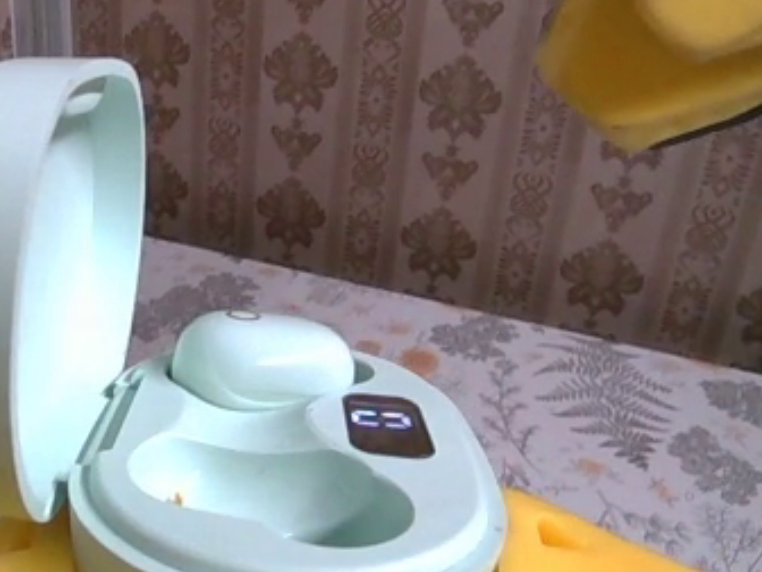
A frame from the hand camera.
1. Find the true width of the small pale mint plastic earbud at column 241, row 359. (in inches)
About 0.4 inches.
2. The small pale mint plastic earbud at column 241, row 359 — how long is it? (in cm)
About 2.0 centimetres.
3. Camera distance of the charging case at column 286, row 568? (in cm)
About 6.3 centimetres.
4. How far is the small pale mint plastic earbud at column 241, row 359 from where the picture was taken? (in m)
About 0.094 metres.
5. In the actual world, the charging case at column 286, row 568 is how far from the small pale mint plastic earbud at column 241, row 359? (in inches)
About 1.3 inches.
